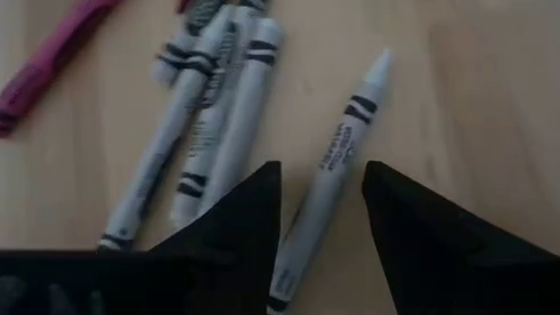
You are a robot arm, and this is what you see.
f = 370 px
1. The crayons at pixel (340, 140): lateral and vertical shift needed to align the TCP?
Approximately 4 mm right and 9 mm up.
2. Estimate the camera's range to the crayons.
About 113 mm.
